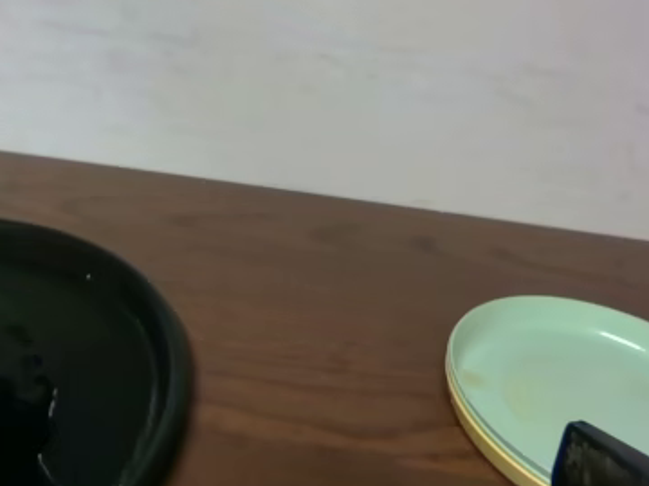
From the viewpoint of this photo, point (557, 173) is 23.5 inches away.
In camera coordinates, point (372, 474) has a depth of 12.2 inches.
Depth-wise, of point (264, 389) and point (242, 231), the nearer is point (264, 389).
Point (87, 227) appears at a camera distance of 19.3 inches.
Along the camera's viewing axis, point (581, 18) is 20.9 inches out.
